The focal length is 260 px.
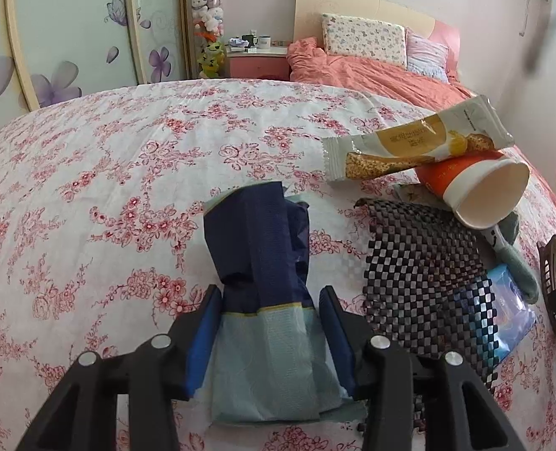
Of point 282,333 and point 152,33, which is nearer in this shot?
point 282,333

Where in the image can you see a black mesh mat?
(419, 277)

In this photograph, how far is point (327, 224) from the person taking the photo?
16.2 centimetres

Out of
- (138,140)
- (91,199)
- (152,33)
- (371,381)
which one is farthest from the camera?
(152,33)

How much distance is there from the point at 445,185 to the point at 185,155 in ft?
0.642

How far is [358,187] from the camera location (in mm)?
188

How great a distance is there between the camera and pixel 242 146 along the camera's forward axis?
0.212 m

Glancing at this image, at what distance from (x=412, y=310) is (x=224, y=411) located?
0.339ft

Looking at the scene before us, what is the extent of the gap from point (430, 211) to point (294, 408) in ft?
0.461

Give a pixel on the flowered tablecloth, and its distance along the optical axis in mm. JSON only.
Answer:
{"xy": [84, 210], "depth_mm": 156}

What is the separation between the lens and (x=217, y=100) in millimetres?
280

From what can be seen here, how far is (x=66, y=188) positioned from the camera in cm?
17.2

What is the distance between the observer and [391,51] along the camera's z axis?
1475 millimetres

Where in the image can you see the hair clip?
(549, 286)

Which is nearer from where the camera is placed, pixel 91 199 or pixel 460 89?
pixel 91 199

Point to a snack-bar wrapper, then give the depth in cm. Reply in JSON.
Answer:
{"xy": [415, 144], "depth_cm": 15.4}

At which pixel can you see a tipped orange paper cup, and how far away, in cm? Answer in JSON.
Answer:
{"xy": [482, 193], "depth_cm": 12.7}

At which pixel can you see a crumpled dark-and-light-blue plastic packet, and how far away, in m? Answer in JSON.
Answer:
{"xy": [260, 277], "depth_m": 0.101}

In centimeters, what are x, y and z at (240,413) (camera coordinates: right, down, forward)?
(-1.4, 7.3, 8.0)

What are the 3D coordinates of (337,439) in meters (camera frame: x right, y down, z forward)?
(0.027, 0.094, 0.082)

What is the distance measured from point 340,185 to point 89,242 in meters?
0.184

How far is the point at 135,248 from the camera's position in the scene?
0.458ft

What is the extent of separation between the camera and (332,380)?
0.291ft
